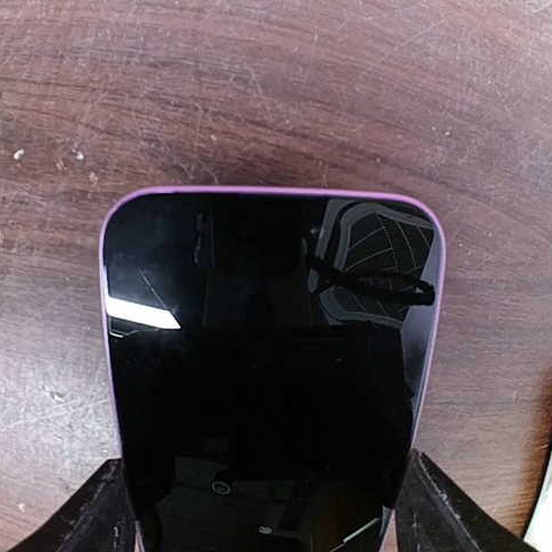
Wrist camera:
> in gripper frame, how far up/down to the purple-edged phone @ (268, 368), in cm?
2.5 centimeters up
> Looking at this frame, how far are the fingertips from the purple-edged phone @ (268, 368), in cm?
3.1 centimeters
